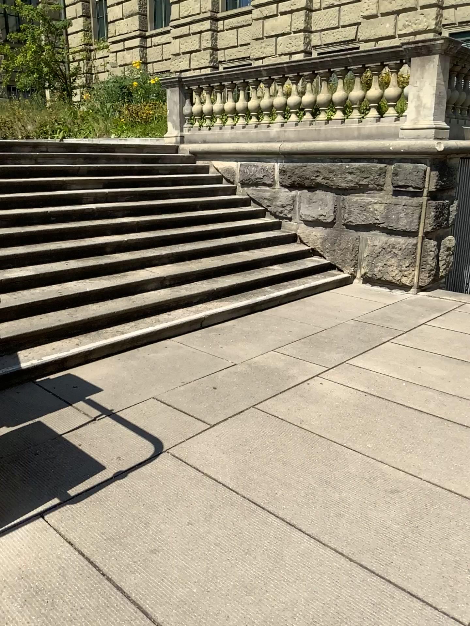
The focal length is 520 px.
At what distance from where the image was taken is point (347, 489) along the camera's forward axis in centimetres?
257

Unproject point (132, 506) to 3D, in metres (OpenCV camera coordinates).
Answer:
(-0.48, 0.93, 2.43)

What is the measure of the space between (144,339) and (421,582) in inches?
126

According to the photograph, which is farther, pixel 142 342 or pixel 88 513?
pixel 142 342

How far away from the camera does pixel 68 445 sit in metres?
2.96

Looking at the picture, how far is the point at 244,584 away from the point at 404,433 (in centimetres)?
152

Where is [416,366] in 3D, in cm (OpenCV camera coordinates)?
(143, 48, 409)

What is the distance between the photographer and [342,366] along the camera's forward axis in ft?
13.5

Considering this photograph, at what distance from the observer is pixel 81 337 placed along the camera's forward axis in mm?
4484

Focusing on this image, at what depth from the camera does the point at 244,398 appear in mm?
3561

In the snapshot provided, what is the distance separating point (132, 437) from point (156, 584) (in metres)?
1.14

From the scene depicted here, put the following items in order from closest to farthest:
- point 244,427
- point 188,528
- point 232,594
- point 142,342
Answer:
point 232,594 → point 188,528 → point 244,427 → point 142,342

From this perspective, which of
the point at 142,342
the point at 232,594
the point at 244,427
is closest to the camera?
the point at 232,594

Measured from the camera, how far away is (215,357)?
4312 mm

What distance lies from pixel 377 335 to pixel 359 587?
9.91ft

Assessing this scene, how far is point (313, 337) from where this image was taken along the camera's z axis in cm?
478

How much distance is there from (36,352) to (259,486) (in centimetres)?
242

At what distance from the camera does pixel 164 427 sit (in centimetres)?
316

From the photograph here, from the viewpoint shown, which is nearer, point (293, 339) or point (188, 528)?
point (188, 528)

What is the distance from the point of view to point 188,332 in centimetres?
491

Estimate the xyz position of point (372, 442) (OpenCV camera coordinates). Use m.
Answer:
(0.80, 0.79, 3.00)

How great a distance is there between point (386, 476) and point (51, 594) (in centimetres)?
165

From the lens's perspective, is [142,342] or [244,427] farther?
[142,342]
